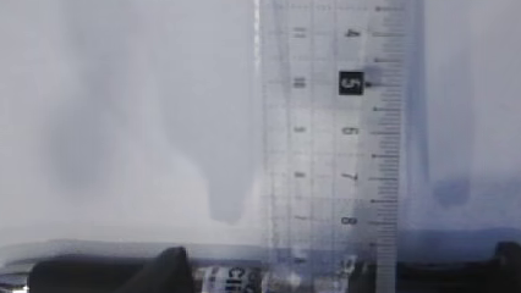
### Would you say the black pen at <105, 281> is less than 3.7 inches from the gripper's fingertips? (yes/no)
yes

